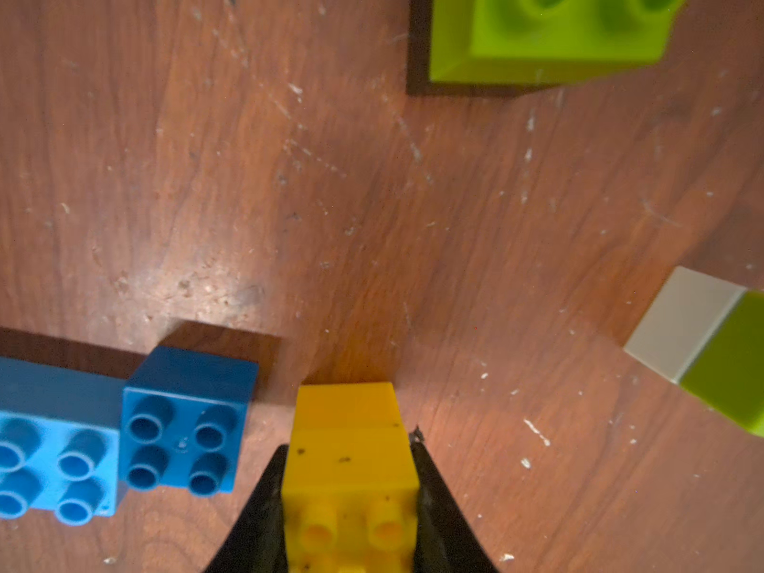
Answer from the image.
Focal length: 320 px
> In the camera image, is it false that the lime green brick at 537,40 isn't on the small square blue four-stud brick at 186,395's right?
yes
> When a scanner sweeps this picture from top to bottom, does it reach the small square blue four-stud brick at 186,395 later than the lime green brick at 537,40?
yes
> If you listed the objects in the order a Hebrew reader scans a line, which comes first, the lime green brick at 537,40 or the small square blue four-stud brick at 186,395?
the lime green brick
